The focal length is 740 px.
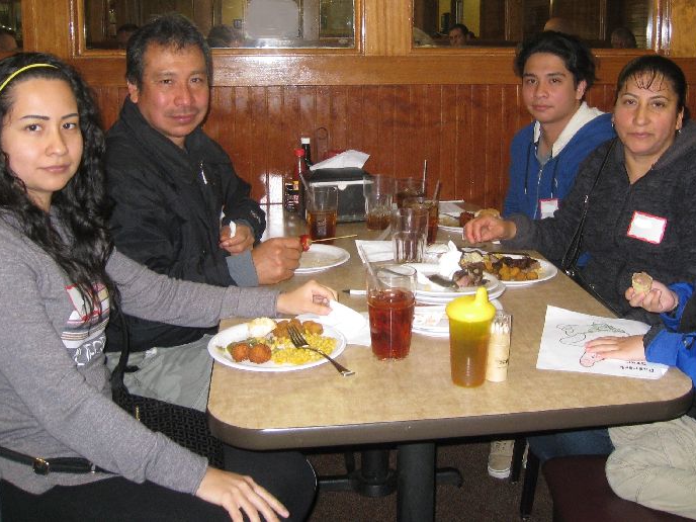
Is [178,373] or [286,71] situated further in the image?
[286,71]

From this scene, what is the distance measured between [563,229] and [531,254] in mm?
215

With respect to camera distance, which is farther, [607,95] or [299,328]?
[607,95]

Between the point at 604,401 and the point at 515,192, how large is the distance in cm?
215

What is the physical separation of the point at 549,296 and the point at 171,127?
4.66 ft

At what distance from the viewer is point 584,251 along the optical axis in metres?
2.65

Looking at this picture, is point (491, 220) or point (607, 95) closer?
point (491, 220)

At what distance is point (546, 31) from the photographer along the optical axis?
3180mm

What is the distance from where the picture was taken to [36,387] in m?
1.37

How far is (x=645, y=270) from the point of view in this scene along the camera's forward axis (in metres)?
2.36

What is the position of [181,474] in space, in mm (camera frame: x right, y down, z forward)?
(-314, 405, 1401)

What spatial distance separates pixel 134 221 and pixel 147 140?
0.31 metres

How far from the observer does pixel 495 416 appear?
4.23ft

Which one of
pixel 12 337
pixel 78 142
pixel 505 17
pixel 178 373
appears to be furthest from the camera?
pixel 505 17

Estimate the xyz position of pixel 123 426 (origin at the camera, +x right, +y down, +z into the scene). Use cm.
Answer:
(-42, 31, 139)

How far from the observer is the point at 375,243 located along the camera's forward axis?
2512 mm

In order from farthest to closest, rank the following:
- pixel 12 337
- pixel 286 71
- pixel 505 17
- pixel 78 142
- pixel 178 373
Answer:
pixel 505 17 → pixel 286 71 → pixel 178 373 → pixel 78 142 → pixel 12 337

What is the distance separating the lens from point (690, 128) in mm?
2367

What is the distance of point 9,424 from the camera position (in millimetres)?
1511

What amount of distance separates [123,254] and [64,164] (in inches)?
18.1

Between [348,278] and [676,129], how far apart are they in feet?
3.98

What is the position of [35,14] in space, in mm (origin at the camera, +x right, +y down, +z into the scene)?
(-1538, -1215, 3673)

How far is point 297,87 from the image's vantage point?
3828mm
